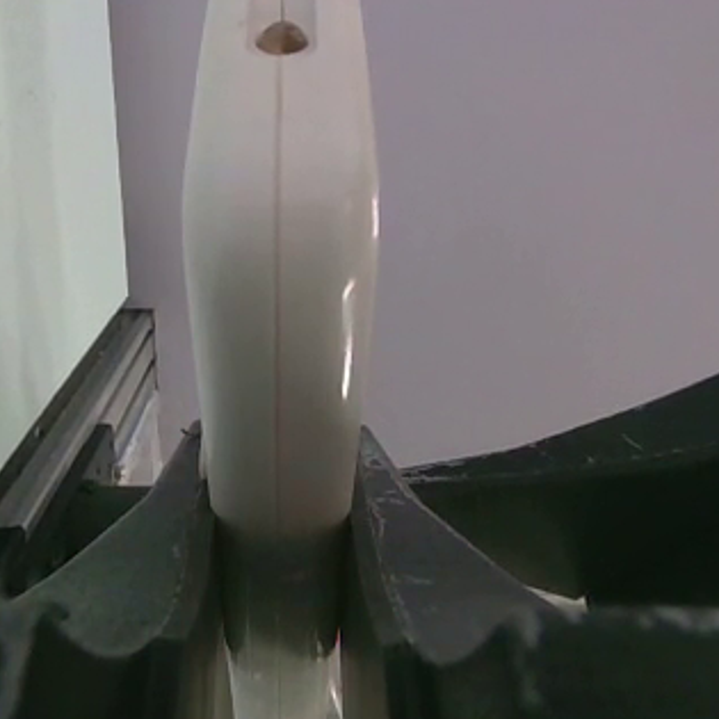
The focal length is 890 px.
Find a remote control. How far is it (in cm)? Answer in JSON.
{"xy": [281, 252], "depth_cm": 7.7}
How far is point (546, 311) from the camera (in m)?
0.788
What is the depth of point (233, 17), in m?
0.090
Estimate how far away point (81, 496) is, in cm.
52.7
